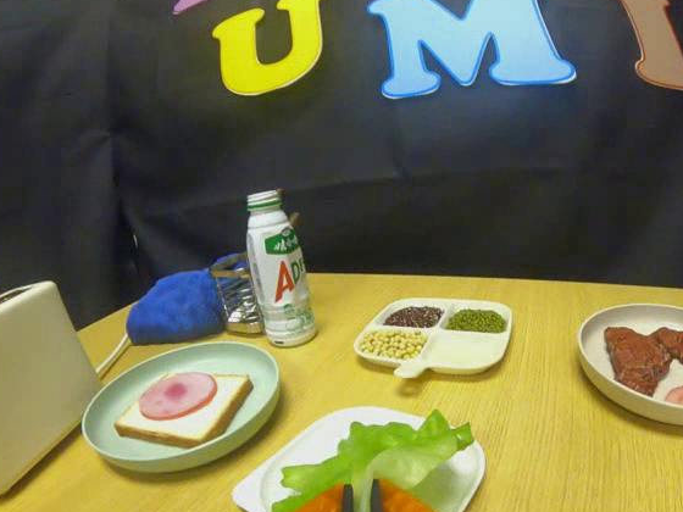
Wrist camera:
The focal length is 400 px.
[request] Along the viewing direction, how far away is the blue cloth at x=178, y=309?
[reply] 55.5 cm
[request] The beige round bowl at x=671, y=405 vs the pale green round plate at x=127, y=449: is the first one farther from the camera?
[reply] No
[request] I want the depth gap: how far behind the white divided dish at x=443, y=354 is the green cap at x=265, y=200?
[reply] 7.4 cm
